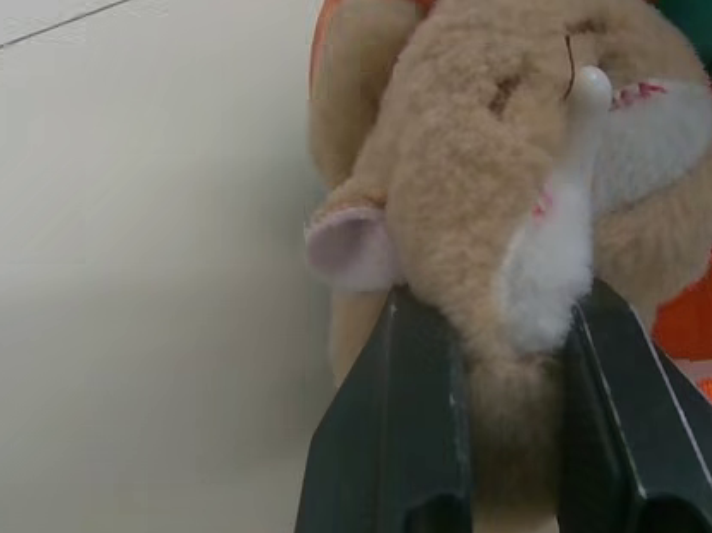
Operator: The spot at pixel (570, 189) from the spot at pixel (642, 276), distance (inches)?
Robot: 0.8 in
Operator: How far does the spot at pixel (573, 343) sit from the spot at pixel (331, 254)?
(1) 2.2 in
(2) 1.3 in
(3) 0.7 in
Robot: 2
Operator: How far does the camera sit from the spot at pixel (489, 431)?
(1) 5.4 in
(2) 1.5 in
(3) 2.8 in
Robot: 3
